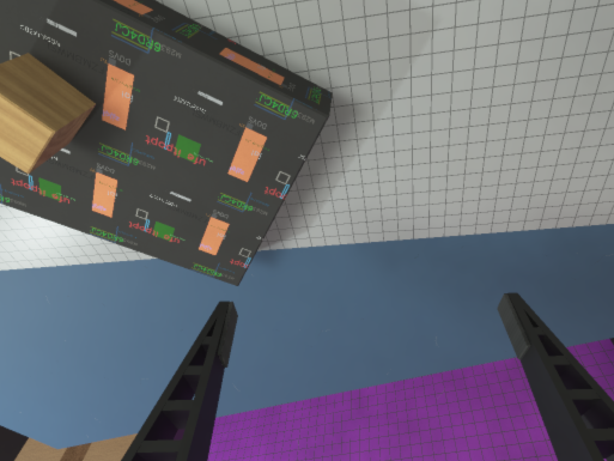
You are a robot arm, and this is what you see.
Determine whether the box at (156, 121) is located at a distance greater than 88 mm from the camera. Yes or no?
Yes
Which of these is closer to the viewer: the block at (22, 111) or the spot at (374, 153)?
The block at (22, 111)
Given the spot at (381, 107) and the spot at (133, 38), return the one farther from the camera.
The spot at (381, 107)
distance from camera to the spot at (326, 450)?
About 521 mm
What's the camera depth reading for the spot at (521, 91)?
About 143 mm
Hey, which is nearer the camera, the spot at (365, 204) or the spot at (165, 31)?
The spot at (165, 31)
